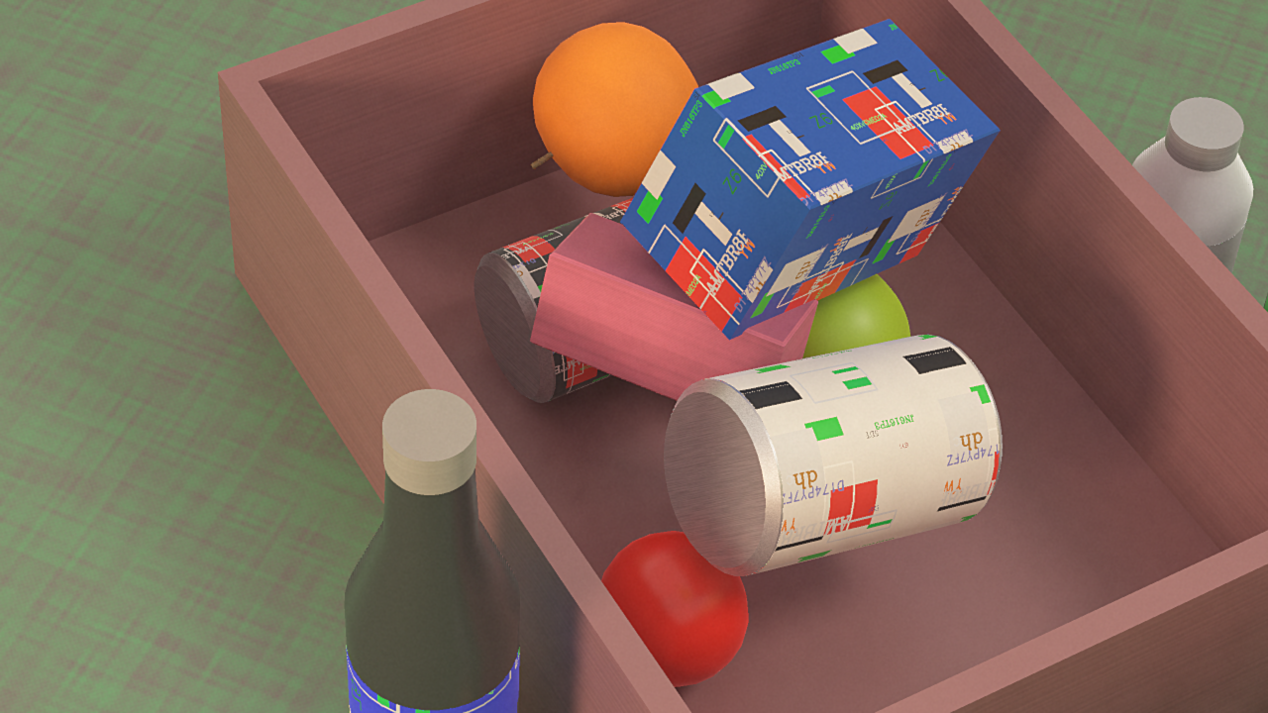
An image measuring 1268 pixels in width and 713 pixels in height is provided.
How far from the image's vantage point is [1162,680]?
1.115 metres

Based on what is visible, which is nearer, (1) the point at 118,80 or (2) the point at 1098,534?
(2) the point at 1098,534

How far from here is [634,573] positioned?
3.789ft

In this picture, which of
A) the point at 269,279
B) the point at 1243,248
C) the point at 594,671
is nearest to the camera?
the point at 594,671

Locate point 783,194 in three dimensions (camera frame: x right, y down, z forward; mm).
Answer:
(55, -59, 1120)

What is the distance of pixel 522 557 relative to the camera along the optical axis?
1.105 meters

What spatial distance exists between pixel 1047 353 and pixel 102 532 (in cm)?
40.5

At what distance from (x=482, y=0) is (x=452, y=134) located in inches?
2.82

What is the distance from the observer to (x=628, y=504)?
124.6 centimetres

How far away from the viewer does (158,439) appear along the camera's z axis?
1263 millimetres

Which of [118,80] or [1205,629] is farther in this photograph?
[118,80]

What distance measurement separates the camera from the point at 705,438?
3.697 ft

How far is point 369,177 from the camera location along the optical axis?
130.8 centimetres

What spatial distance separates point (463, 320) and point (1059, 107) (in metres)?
0.269

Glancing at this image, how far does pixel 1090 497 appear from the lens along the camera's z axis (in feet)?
4.129

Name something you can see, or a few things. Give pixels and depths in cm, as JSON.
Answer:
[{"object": "can", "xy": [831, 453], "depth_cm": 111.1}, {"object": "block", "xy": [646, 317], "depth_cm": 117.8}]

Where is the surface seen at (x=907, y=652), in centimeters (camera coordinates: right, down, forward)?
(10.8, 11.6, 120.4)

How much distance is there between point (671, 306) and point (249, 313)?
0.226 metres
